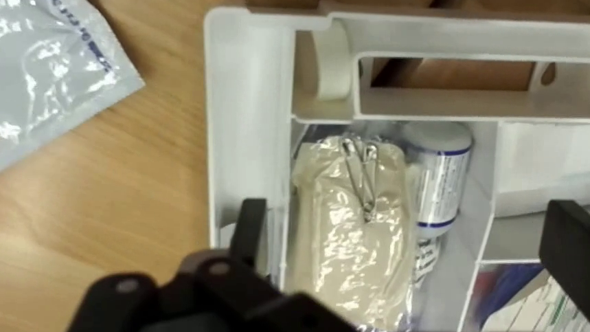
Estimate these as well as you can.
<question>What is the true length of the thick off-white roll, not its size in pixels? Reply in plain English.</question>
<answer>That's around 0.030 m.</answer>
<question>What is the depth value of the pale wooden counter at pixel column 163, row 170? Reply in plain English.</question>
<answer>Around 0.251 m.</answer>
<question>In the actual world, the small blue-banded white bottle at pixel column 442, row 179 is how far from the white plastic case at pixel column 479, row 105? Reply in plain English.</question>
<answer>Just about 0.037 m.</answer>
<question>How wide must the gripper open to fit around the thick off-white roll? Reply in plain English.</question>
<answer>It's about 0.014 m across.</answer>
<question>Which is the more faraway one, the thick off-white roll or the white plastic case? Reply in plain English.</question>
<answer>The white plastic case, by depth.</answer>
